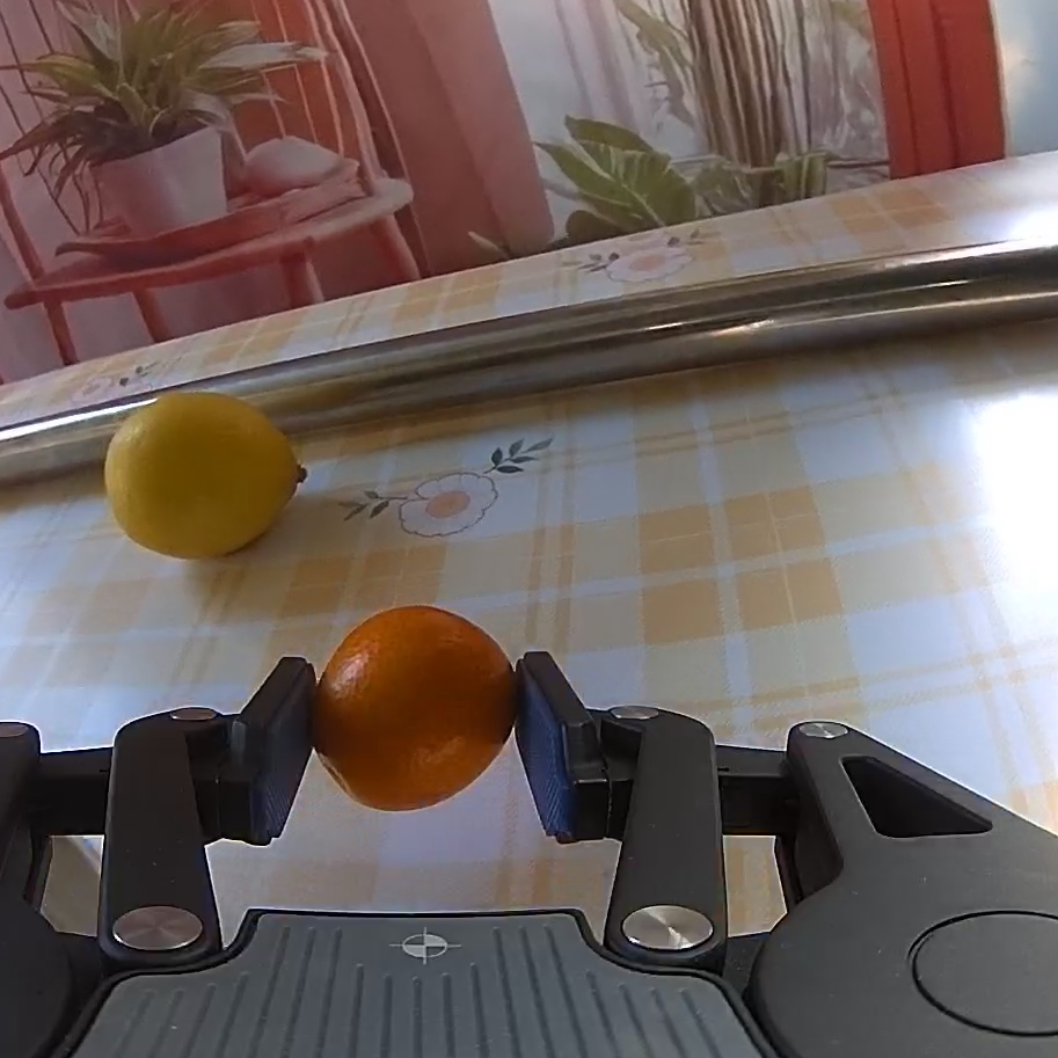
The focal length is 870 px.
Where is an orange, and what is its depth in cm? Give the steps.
Position in the image: (411, 705)
Edge pixels: (344, 641), (478, 774)
Size in the image = sqrt((478 - 344)^2 + (774 - 641)^2) = 189 px
Actual size: about 2.9 cm
Depth = focal length * actual size / size in the image = 870 * 2.9 / 189 = 13.3 cm
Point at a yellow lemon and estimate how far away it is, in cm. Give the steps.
Position in the image: (199, 469)
Edge pixels: (132, 539), (259, 412)
Size in the image = sqrt((259 - 132)^2 + (539 - 412)^2) = 180 px
Actual size: about 5.8 cm
Depth = focal length * actual size / size in the image = 870 * 5.8 / 180 = 28.0 cm
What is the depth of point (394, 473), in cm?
29.6
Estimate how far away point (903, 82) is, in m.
0.535
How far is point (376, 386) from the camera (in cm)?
31.3
